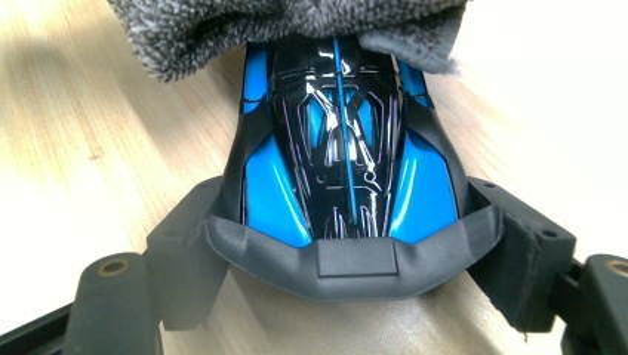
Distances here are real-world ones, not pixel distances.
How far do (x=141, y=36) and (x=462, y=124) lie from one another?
0.115 metres

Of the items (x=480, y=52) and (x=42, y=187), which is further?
(x=480, y=52)

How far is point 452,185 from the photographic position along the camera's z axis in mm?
73

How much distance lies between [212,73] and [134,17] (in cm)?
6.1

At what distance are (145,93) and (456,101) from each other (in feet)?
0.437

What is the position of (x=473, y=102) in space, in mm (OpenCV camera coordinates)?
(67, -31, 135)

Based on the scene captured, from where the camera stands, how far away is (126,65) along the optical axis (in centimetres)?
14.8

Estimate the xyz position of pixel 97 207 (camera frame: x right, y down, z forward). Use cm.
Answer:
(-7.6, 1.1, 11.2)

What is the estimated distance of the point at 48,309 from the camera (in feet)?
0.313

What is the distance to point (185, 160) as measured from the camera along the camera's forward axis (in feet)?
0.399

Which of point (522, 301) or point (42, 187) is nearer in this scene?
point (522, 301)

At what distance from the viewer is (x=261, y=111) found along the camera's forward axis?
85 millimetres

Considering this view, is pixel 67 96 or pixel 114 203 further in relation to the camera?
pixel 67 96

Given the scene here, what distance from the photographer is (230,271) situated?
10.1 centimetres

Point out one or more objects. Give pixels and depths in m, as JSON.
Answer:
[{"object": "cloth", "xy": [296, 28], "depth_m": 0.096}, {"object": "toy car", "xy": [344, 161], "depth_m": 0.074}]

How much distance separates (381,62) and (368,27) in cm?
1.3

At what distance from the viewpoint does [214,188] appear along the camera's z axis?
0.260ft

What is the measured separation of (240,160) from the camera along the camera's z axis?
3.01 inches
